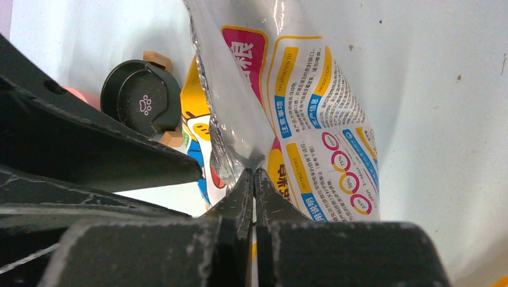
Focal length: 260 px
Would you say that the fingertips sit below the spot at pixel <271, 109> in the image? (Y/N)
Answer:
Y.
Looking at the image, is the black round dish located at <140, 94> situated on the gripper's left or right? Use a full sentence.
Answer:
To center on the black round dish located at <140, 94>, the arm must translate left.
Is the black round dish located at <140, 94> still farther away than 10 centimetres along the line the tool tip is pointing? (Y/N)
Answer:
Y
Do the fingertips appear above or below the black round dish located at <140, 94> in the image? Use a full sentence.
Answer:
The fingertips appear below the black round dish located at <140, 94> in the image.
